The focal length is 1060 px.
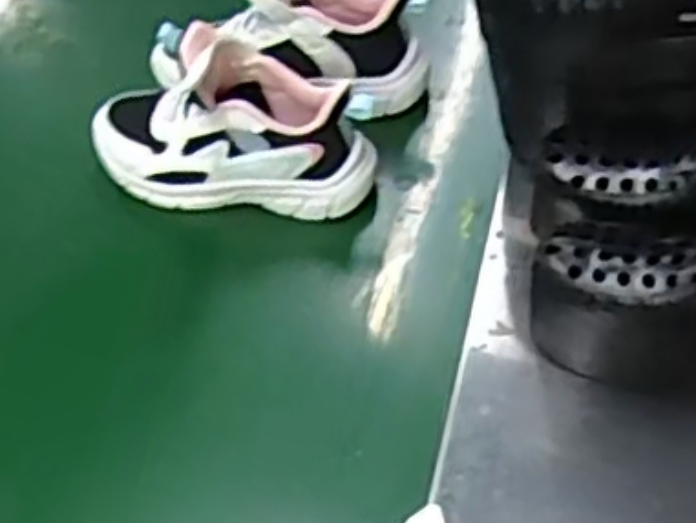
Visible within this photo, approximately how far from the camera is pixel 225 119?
792 millimetres

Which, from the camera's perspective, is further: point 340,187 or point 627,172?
point 340,187

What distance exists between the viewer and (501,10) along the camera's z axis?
66.1cm

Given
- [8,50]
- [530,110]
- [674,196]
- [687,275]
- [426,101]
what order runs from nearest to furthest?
[687,275] → [674,196] → [530,110] → [426,101] → [8,50]

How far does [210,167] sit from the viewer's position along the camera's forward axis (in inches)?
32.24

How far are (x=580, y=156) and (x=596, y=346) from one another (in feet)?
0.39

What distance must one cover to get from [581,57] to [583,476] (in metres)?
0.26

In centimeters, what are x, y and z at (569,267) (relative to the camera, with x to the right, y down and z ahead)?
(12.9, 0.4, 62.9)

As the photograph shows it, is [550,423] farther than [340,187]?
No

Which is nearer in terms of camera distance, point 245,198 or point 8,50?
point 245,198

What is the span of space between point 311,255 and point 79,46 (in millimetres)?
341

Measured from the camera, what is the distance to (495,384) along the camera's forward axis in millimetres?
699

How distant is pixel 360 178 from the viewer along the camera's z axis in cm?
81.0

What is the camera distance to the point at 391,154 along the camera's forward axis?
3.237ft

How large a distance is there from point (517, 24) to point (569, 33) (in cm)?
3.2

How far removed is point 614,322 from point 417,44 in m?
0.34

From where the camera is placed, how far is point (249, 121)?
786 millimetres

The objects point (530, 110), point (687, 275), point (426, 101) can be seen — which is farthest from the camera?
point (426, 101)

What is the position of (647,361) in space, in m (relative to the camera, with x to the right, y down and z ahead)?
(0.189, 0.063, 0.675)

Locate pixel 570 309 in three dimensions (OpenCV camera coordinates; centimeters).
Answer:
(13.5, 3.0, 65.0)

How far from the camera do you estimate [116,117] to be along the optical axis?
33.73 inches

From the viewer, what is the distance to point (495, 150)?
2.897ft

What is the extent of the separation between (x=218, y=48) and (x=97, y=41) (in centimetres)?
25.9
